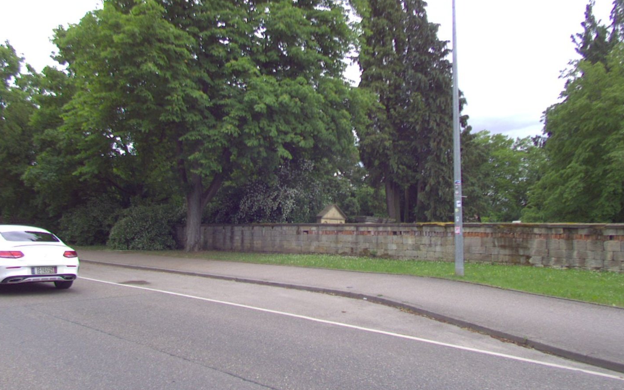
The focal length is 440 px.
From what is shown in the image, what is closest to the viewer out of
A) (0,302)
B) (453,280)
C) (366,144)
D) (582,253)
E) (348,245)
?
(0,302)

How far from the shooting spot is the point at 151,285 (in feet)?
37.2

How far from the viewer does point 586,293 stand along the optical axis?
9185 millimetres

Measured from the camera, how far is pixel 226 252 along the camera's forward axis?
2147 centimetres

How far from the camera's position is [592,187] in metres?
34.0

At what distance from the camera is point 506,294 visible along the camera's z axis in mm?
9375

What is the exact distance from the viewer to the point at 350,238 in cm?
1731

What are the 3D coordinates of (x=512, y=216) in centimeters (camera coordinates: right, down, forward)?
(2082, 219, 4701)

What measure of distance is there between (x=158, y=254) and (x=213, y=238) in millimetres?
2754

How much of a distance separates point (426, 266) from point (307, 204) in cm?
800

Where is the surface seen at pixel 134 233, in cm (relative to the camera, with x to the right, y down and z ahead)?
(-926, 195, 2244)

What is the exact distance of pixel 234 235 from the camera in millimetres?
21157

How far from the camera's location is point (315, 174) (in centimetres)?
2509

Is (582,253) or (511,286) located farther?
(582,253)

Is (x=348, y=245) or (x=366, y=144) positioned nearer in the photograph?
(x=348, y=245)

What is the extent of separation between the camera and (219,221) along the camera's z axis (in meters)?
22.9

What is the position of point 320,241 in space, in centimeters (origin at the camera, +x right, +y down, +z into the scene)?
(31, 184, 1805)

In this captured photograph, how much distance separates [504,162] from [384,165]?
34.4 meters

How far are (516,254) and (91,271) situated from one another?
11.9 meters

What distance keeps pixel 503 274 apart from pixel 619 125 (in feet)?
77.3

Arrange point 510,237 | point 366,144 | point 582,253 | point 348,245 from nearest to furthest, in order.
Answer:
point 582,253 → point 510,237 → point 348,245 → point 366,144

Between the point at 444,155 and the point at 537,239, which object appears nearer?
the point at 537,239

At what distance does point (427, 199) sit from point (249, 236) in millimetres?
11829
